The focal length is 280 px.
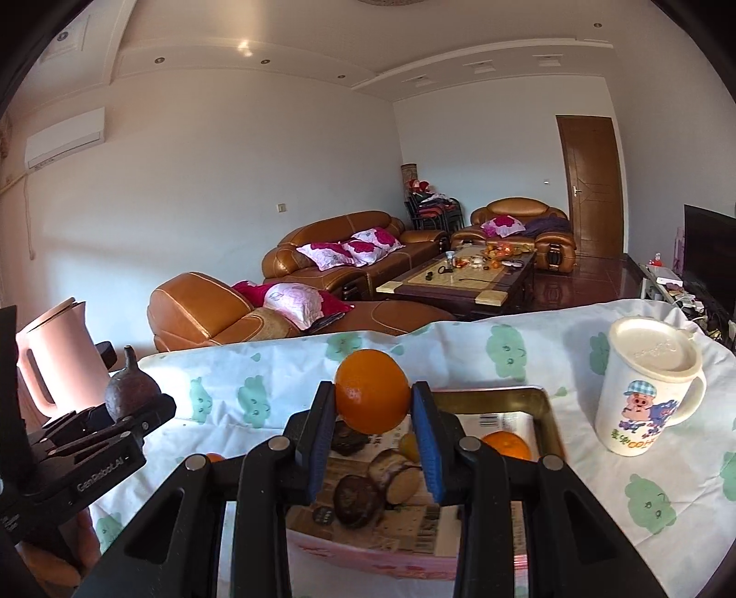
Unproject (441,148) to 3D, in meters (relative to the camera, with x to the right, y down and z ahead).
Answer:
(1.112, -2.641, 3.769)

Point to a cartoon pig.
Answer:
[643, 391]

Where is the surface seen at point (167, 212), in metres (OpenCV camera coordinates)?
(-1.696, -0.868, 1.790)

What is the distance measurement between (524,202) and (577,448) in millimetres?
3927

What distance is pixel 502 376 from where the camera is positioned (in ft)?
0.835

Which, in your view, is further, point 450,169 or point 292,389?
point 450,169

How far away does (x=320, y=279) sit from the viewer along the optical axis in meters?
2.107

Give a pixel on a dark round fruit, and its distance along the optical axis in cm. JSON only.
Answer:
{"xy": [357, 502], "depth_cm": 16.3}

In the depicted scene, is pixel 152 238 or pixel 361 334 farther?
pixel 152 238

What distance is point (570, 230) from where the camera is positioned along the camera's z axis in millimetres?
2725

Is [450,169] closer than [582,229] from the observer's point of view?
No

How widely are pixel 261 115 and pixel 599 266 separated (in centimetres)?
445.4

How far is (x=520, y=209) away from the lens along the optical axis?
10.484ft

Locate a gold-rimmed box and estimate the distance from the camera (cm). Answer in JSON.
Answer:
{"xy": [549, 414], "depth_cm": 18.2}

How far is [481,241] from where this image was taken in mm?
3136

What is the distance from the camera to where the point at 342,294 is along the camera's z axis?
7.080 feet

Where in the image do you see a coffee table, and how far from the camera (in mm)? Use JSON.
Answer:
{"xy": [459, 276], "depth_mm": 1691}

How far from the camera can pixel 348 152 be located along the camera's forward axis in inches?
130.01

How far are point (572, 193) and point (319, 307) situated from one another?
12.684ft

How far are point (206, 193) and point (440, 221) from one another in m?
3.012

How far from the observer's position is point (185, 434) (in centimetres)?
28.0
